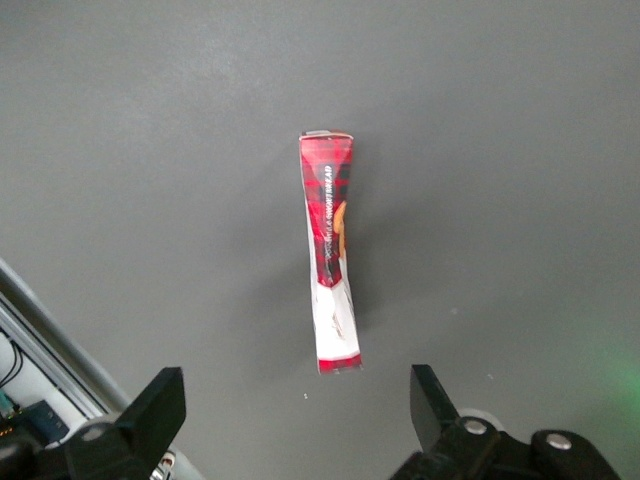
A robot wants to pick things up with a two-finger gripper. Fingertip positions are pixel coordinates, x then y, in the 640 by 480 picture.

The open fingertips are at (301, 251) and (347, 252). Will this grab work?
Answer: Yes

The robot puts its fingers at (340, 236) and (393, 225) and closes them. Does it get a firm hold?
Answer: No

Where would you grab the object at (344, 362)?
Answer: [[298, 261], [350, 255]]

